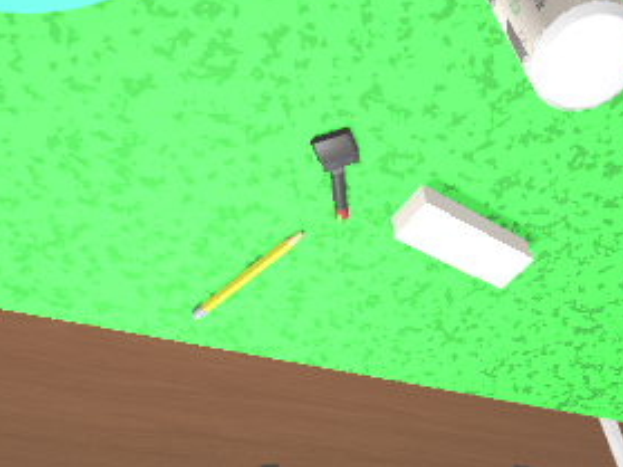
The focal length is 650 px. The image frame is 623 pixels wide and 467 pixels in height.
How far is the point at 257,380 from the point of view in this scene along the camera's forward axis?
1825 millimetres

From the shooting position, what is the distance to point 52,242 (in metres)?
0.524

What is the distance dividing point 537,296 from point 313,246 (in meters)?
0.215

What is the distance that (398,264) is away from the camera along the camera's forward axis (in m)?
0.546

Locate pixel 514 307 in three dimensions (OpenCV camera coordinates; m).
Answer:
(0.189, 0.069, 0.585)

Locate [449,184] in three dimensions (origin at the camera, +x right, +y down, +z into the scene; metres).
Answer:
(0.106, -0.038, 0.490)

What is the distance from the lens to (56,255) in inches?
20.99

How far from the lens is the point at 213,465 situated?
6.935 feet

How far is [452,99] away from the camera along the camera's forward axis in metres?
0.442

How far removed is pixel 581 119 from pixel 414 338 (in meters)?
0.262

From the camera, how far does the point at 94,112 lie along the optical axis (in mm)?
450

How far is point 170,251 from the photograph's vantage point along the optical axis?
20.94 inches
